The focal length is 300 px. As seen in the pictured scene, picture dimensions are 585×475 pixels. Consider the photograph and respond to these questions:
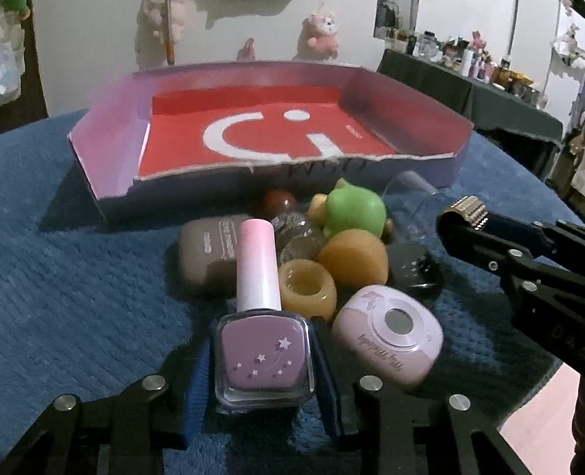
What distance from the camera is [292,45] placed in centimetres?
131.9

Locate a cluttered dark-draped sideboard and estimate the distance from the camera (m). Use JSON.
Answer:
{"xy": [483, 93], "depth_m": 1.020}

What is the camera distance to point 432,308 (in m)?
0.160

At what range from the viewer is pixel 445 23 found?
4.526 feet

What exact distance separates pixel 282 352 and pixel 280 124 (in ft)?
0.973

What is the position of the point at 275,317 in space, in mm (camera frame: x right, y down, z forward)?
(-6, 28, 104)

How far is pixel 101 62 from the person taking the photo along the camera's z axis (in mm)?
1050

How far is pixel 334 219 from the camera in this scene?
17.0 centimetres

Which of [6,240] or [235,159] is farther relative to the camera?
[235,159]

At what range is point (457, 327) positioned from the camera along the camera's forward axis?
0.495 feet

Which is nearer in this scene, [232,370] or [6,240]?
[232,370]

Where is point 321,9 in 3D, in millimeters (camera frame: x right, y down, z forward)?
(185, -1166, 1218)

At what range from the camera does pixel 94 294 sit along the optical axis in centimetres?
13.9

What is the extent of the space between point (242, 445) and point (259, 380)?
0.036 meters

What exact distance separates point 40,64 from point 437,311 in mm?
1733

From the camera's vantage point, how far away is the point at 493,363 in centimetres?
13.3

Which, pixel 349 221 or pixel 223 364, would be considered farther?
pixel 349 221

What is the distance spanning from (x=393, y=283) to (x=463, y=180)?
217 mm
